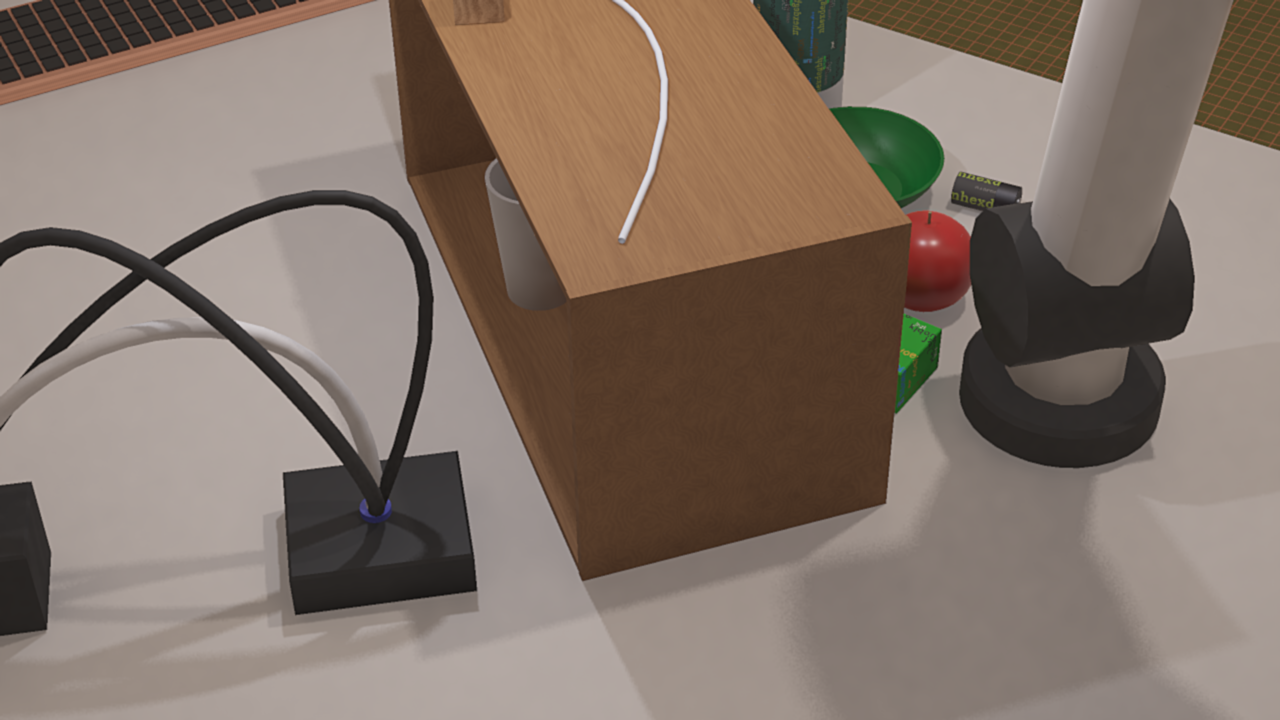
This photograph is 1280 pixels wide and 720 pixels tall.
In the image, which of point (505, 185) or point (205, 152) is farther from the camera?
point (205, 152)

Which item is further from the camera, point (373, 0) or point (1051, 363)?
point (373, 0)

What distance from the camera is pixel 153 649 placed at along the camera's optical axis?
1325mm

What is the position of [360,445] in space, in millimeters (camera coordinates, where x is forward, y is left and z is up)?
(1338, 176, -54)

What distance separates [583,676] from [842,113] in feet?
1.94

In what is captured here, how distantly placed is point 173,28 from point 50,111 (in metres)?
0.14

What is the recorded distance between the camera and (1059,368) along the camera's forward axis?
4.644 ft

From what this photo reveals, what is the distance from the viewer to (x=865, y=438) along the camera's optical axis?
1367 millimetres

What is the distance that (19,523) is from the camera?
131.2cm

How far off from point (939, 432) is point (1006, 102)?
0.41m

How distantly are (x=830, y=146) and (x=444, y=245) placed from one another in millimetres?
403

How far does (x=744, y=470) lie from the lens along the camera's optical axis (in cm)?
134.8

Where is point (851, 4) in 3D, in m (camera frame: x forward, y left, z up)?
(3.322, -0.331, 0.556)

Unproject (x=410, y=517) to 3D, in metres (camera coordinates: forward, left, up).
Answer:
(1.360, 0.147, -0.101)

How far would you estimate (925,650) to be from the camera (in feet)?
4.32

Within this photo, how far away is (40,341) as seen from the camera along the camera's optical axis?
1.55 meters

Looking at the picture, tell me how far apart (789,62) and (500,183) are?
25.2 centimetres

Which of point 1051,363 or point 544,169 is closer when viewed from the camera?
point 544,169

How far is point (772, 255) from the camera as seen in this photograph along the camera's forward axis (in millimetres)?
1240

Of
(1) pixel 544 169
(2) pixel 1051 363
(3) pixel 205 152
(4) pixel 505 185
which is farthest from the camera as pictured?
(3) pixel 205 152

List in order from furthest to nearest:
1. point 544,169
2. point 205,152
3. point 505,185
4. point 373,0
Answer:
point 373,0
point 205,152
point 505,185
point 544,169

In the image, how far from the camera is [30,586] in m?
1.31

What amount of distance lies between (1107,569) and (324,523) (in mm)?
504
